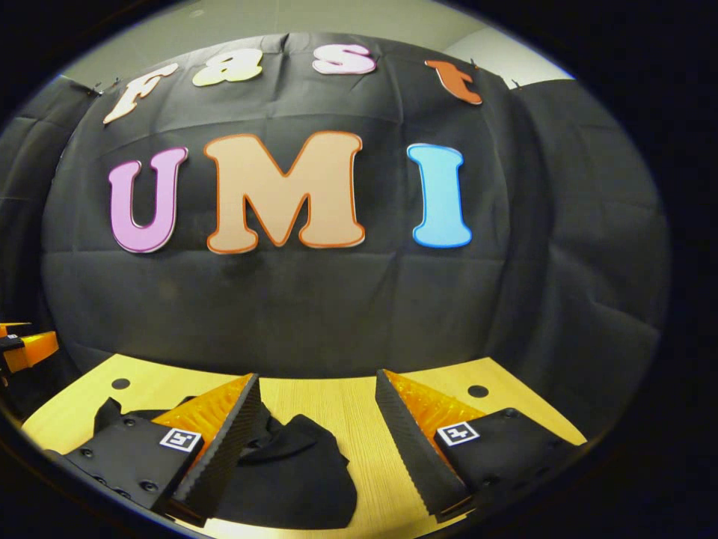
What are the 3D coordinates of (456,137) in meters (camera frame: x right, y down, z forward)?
(0.320, -0.455, 0.612)

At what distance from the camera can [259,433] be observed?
0.324 meters

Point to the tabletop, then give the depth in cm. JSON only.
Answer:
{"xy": [150, 385], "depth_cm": 38.4}

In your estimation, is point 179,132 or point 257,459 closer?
point 257,459

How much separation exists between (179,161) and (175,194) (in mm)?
104

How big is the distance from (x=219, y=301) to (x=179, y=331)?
15.8 cm

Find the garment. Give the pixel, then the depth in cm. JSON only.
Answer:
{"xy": [292, 471], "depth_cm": 24.5}

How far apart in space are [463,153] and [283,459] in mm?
927

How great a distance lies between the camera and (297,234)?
53.6 centimetres

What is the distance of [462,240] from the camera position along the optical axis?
0.632 meters

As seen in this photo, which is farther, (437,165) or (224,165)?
(437,165)

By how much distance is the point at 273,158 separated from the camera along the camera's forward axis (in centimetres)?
50.5

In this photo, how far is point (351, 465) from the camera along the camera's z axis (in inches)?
11.24

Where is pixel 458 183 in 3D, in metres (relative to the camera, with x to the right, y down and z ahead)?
(0.289, -0.272, 0.617)

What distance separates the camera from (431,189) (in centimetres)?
60.0

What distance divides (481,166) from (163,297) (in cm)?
98.8

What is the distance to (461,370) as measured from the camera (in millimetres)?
645

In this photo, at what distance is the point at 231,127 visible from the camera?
0.471m
